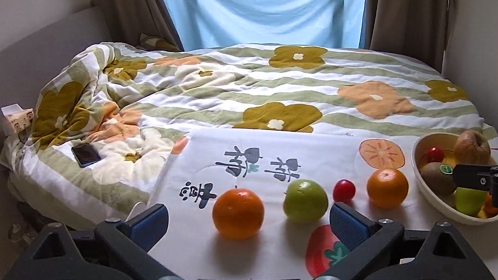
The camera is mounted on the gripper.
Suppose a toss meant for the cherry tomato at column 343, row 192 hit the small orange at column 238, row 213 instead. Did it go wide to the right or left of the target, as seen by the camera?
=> left
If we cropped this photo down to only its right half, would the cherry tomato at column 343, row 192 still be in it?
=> yes
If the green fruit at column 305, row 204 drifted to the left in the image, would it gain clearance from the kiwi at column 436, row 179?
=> yes
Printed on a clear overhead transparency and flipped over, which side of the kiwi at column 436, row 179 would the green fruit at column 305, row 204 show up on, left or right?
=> right
